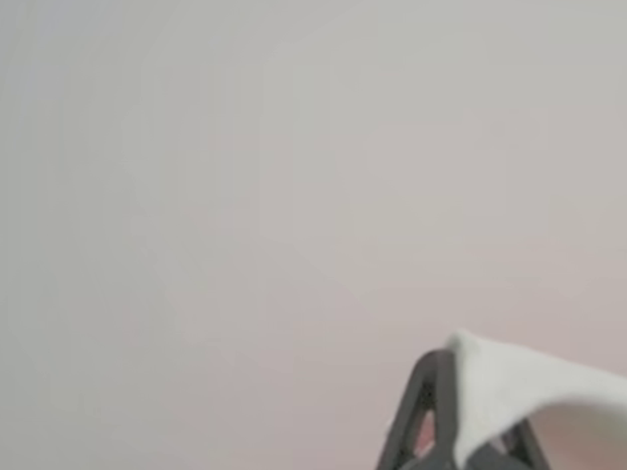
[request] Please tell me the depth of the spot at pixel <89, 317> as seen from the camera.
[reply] The camera is 9.1 in from the spot at pixel <89, 317>.
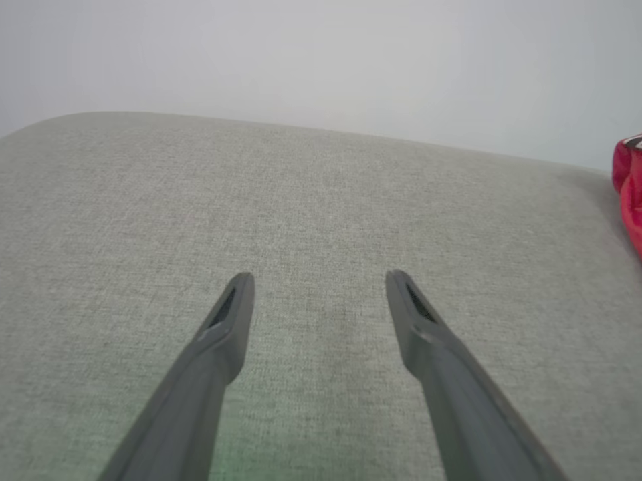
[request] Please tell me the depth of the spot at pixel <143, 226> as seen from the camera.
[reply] The camera is 7.6 in from the spot at pixel <143, 226>.
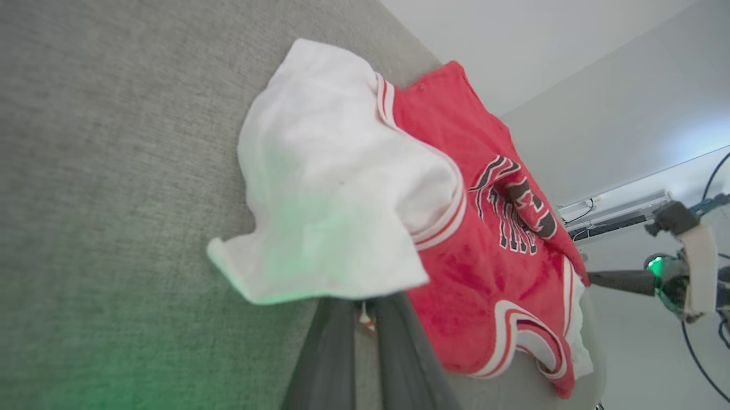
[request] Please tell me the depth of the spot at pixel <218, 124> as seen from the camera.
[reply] The camera is 4.3 in from the spot at pixel <218, 124>.
